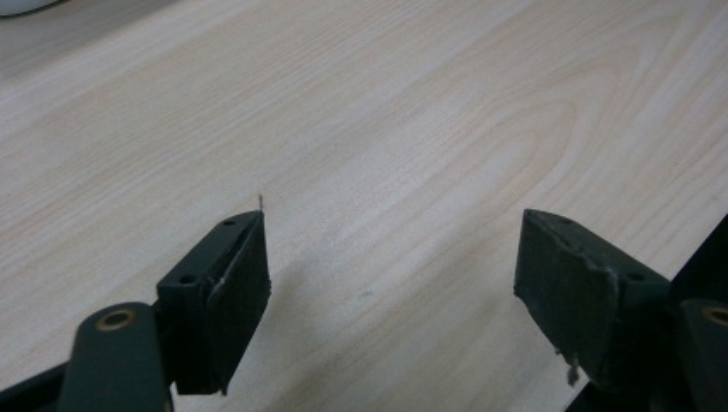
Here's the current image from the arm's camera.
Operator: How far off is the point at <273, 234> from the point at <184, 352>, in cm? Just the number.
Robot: 5.9
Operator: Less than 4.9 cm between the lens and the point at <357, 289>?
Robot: No
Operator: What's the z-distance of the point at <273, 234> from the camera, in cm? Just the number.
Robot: 12.1
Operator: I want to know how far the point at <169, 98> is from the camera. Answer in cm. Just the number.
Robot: 14.5
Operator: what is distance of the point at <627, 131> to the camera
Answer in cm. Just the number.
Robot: 14.0
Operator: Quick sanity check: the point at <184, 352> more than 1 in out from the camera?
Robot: Yes
